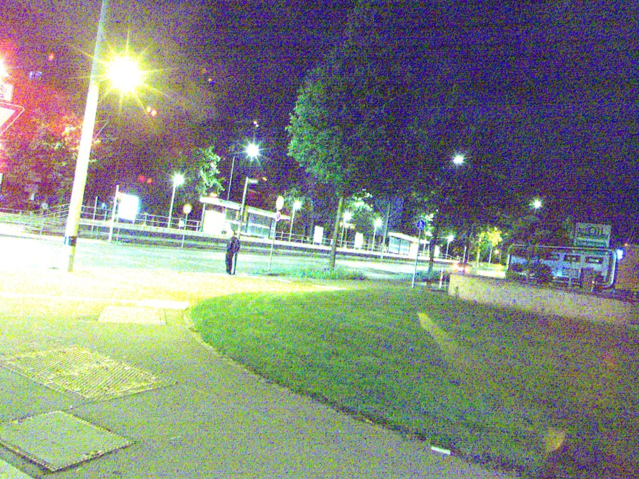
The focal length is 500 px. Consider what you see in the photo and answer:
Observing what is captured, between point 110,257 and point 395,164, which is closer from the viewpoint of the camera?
point 110,257

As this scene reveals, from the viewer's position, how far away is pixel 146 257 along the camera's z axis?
23274 mm

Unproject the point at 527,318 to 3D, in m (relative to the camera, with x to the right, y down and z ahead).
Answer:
(2.84, 1.04, 6.77)

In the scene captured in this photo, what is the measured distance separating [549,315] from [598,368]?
82.0 inches

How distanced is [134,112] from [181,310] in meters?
68.9

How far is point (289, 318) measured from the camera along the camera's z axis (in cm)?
753

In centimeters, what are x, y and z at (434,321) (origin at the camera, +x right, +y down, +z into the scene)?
(156, 107, 674)

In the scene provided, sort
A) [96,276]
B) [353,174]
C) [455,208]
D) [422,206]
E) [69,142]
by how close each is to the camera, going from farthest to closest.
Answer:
[69,142]
[455,208]
[422,206]
[353,174]
[96,276]

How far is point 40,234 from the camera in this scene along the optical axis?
28.6 metres

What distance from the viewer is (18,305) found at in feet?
25.3

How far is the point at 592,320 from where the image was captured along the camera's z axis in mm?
7325

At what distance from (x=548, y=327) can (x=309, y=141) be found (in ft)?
63.3

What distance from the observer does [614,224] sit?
57.7 meters

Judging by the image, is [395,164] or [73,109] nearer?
[395,164]

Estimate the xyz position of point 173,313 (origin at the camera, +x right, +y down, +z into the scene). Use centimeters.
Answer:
(-249, 121, 847)

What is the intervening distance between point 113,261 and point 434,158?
2395cm

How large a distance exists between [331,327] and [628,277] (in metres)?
60.9

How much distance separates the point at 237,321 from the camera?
7.59 metres

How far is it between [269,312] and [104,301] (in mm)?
3251

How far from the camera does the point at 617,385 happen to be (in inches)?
197

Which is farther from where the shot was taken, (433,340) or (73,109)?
(73,109)

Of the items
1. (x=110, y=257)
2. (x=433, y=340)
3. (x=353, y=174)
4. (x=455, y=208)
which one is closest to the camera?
(x=433, y=340)

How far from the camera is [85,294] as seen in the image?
963 cm
